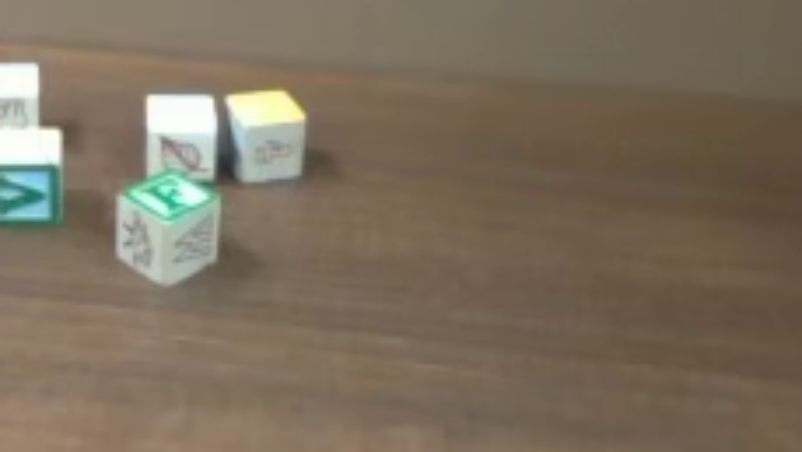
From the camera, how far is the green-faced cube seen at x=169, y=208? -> Approximately 17.1in.
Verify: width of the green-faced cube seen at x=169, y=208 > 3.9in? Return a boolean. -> false
